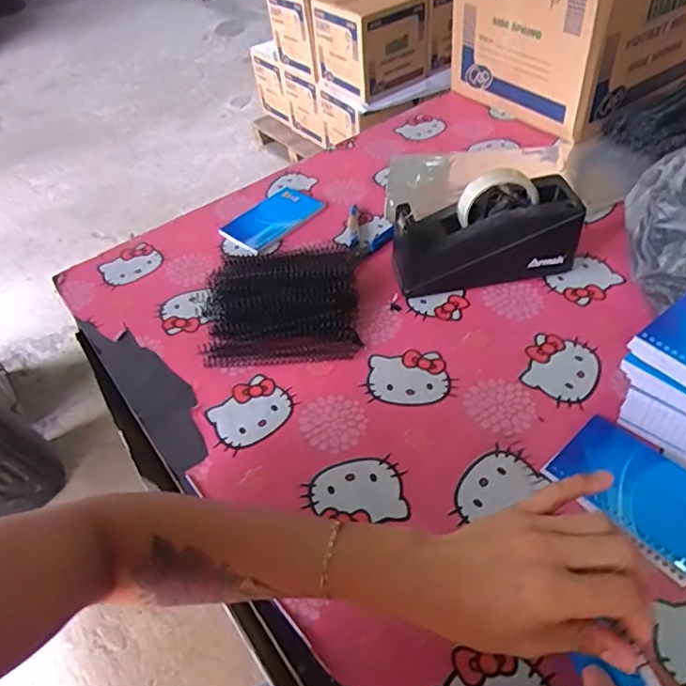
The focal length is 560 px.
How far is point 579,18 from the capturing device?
0.75m

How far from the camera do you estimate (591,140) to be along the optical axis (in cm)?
85.2

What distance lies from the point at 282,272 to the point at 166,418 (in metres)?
0.20

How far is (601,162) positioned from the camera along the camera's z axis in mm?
847

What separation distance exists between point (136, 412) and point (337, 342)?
0.22 m

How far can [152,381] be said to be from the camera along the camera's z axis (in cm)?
61.4

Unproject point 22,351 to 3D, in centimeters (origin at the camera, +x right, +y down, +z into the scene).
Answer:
(-113.6, 3.1, 199.9)

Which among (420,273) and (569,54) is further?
(569,54)

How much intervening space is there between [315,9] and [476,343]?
2.06 m

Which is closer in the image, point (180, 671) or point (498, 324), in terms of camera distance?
point (498, 324)

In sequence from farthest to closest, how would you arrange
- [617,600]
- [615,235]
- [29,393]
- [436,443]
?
[29,393] > [615,235] > [436,443] > [617,600]

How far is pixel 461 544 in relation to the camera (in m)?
0.34

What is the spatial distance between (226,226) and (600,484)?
59.0cm

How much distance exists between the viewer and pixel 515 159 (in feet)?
2.78

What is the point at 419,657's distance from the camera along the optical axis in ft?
1.32

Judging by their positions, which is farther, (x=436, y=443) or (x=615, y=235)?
(x=615, y=235)

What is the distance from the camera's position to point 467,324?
62.0 centimetres

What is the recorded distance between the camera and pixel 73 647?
131.4 centimetres

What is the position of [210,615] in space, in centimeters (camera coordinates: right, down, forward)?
(-30.4, 62.9, 130.6)

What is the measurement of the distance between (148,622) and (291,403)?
3.388 feet

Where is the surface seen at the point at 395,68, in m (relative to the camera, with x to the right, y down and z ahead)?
(0.208, -1.092, 2.192)

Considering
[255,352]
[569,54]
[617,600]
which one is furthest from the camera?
[569,54]

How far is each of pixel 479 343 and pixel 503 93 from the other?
0.57 metres
